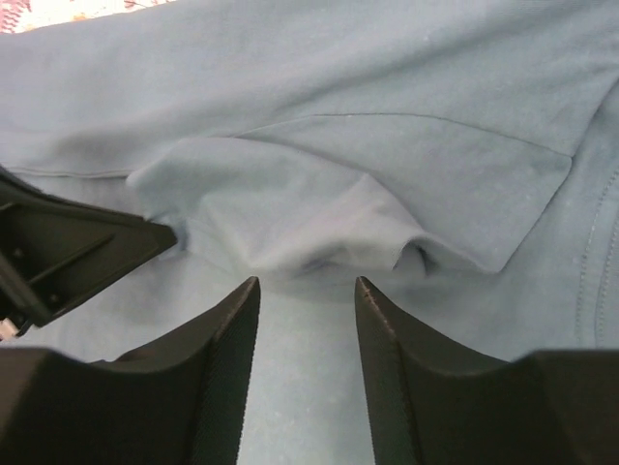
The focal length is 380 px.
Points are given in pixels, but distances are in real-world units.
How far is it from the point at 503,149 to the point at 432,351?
12.7 centimetres

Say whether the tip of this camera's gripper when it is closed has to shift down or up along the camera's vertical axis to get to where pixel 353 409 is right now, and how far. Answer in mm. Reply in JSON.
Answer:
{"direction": "down", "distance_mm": 72}

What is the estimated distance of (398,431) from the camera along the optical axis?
0.235 feet

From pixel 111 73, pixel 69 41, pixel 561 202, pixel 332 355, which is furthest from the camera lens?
pixel 69 41

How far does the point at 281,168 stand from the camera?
0.719 feet

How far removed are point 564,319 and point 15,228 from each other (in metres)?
0.268

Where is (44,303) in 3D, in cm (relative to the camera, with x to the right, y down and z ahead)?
(-13.9, 3.5, 19.7)

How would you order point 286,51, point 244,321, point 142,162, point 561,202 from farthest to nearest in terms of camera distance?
1. point 142,162
2. point 286,51
3. point 561,202
4. point 244,321

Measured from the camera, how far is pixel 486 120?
0.567ft

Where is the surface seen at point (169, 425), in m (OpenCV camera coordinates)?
(-0.022, 0.029, 0.058)

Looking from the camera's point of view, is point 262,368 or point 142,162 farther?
point 142,162

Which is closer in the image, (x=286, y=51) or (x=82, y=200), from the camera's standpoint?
(x=286, y=51)

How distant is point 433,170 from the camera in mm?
184

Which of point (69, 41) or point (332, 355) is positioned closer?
point (332, 355)

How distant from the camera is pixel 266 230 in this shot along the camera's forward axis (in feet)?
0.708

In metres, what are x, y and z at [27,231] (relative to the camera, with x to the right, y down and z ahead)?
(-0.151, -0.003, 0.201)

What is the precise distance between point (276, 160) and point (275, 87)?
0.046 m

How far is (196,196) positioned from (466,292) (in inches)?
6.67

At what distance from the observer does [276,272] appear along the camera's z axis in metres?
0.193

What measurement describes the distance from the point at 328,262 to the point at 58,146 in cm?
28.6

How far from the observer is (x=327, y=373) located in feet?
0.681

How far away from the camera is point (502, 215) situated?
17.0 cm

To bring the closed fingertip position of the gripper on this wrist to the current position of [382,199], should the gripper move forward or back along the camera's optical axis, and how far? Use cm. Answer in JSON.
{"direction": "forward", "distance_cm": 3.1}

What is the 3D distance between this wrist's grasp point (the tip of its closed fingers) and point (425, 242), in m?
0.051

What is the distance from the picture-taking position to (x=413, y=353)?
76 millimetres

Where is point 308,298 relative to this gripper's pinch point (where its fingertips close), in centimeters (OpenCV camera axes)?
(0.0, 1.6, 6.5)

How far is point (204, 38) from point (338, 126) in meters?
0.126
